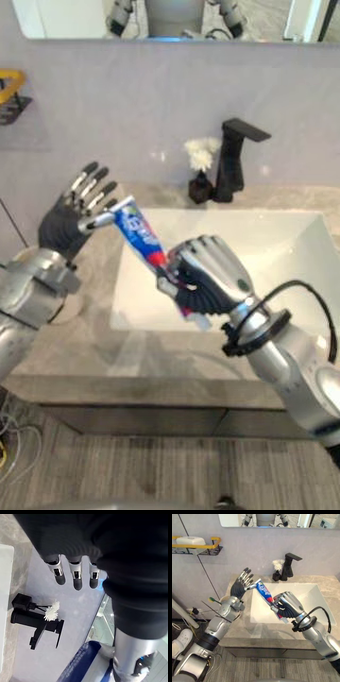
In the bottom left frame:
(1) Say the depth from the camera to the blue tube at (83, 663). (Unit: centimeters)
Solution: approximately 6.9 cm
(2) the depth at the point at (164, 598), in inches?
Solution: approximately 2.0 in
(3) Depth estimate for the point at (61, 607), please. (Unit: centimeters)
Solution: approximately 46.3 cm
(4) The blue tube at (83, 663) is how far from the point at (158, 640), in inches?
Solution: approximately 1.9 in
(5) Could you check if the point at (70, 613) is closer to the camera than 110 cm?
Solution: yes
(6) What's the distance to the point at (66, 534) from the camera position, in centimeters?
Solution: approximately 6.5 cm
